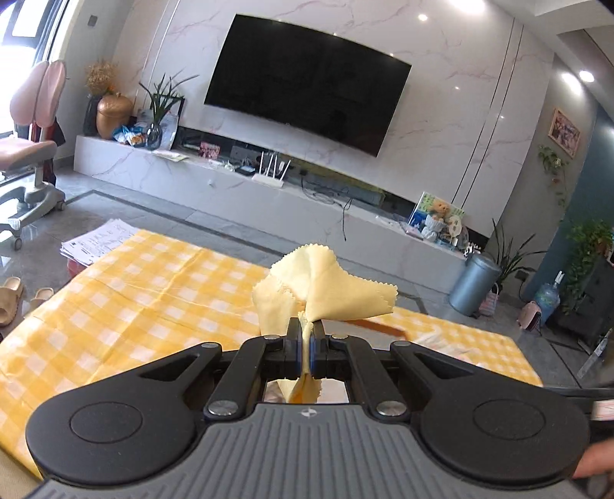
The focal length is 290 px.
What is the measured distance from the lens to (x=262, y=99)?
1.558m

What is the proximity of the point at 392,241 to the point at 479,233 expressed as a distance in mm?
844

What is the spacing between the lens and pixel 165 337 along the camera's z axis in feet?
1.231

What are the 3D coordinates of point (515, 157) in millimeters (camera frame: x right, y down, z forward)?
(1592, -755, 1674)

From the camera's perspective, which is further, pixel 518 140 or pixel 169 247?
pixel 518 140

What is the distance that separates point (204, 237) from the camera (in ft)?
4.853

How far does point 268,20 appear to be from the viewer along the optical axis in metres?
1.317

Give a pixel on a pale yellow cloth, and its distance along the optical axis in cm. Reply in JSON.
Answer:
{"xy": [326, 296], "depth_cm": 14.1}

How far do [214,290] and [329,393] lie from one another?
0.913 feet

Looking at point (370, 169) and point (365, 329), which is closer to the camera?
point (365, 329)

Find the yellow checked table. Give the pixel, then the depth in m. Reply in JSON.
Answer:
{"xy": [154, 303], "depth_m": 0.423}

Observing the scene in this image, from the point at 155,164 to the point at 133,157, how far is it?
7.51 inches

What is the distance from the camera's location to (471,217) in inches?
75.31

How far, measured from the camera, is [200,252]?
609 mm

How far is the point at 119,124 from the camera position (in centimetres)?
155.9

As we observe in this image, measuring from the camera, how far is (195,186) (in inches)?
65.67

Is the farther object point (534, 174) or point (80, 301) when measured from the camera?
point (534, 174)

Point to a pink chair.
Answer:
(31,150)

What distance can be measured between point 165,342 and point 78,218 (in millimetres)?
1338

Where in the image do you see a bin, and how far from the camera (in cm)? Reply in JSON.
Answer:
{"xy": [474, 284], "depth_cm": 165.5}

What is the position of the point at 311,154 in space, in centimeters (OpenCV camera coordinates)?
(3.1, -67.0, 179.7)
